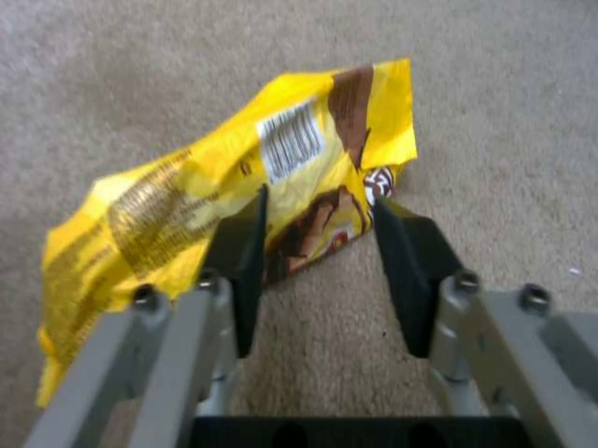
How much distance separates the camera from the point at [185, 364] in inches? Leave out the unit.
2.4

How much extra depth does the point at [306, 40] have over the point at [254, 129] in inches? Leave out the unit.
5.1

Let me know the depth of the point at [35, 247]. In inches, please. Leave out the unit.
5.7

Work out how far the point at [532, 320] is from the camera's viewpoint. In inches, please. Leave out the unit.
2.7

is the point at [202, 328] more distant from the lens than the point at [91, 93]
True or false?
False

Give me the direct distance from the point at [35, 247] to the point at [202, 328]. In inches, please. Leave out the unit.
5.2

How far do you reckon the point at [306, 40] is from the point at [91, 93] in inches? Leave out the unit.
6.3

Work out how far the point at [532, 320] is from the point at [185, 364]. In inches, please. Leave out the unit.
3.0

